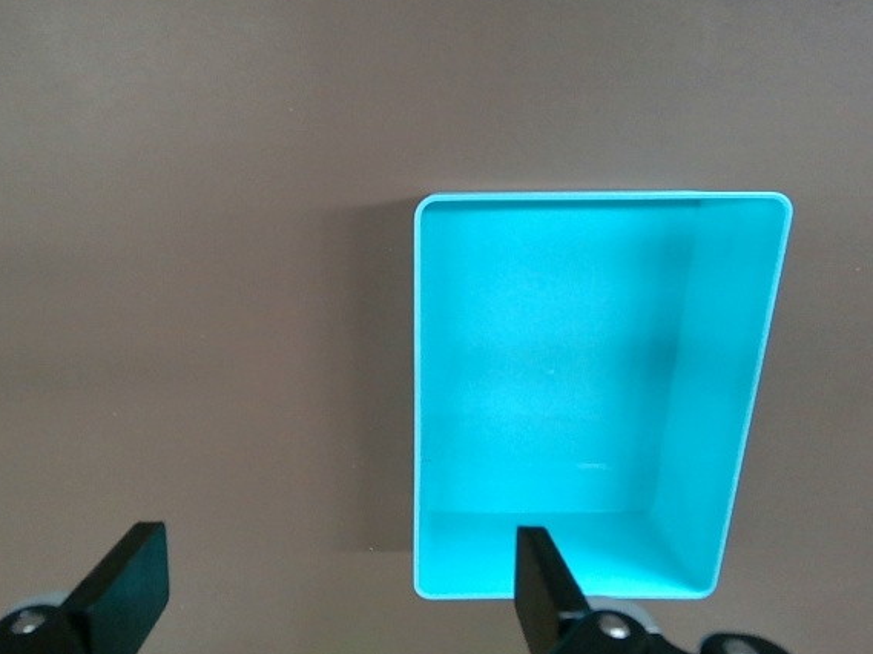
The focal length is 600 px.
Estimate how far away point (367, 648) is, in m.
0.62
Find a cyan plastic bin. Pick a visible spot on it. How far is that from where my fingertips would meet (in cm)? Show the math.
Where the fingertips would meet: at (346, 539), depth ≈ 16.4 cm
Cyan plastic bin: at (591, 324), depth ≈ 50.8 cm
Ahead = object depth − fingertip depth = 50.8 − 16.4 = 34.4 cm
Right of the fingertips ≈ 18.7 cm
Down from the fingertips ≈ -5.9 cm
Distance = √(ahead² + right² + down²) = √(34.4² + 18.7² + (-5.9)²) = 39.6 cm
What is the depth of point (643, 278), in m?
0.50
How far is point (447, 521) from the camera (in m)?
0.56
